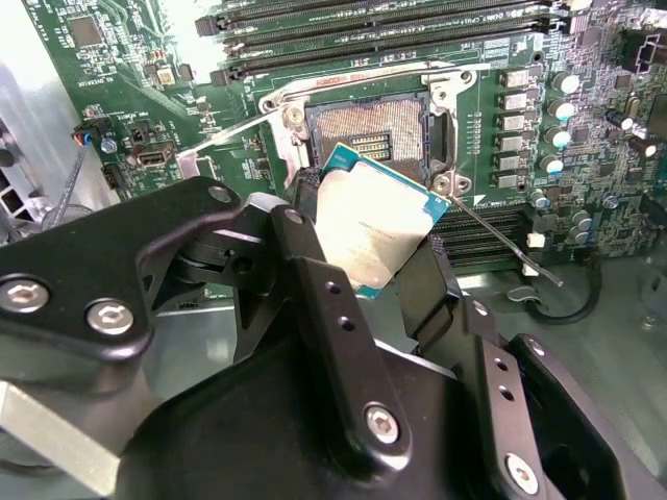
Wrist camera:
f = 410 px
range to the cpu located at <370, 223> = 5.9 in
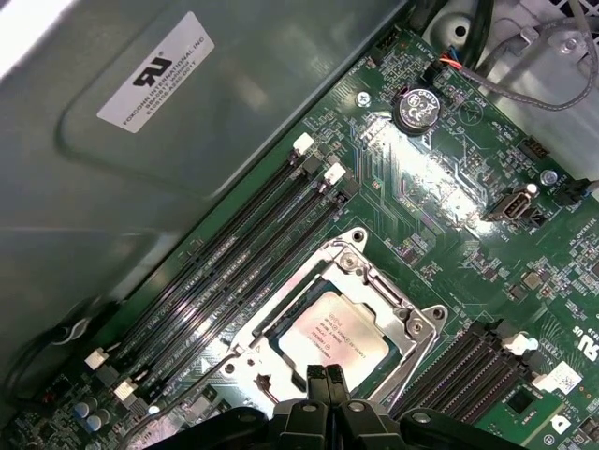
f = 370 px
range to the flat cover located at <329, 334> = 7.1 in
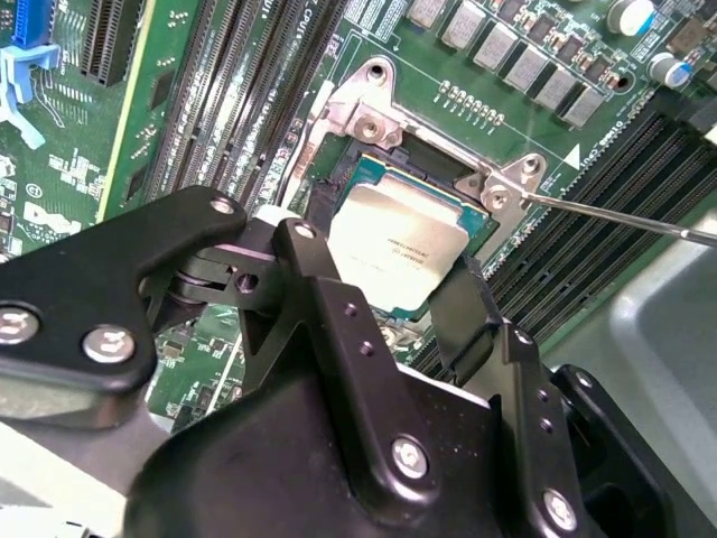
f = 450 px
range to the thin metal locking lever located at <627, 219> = 4.3 in
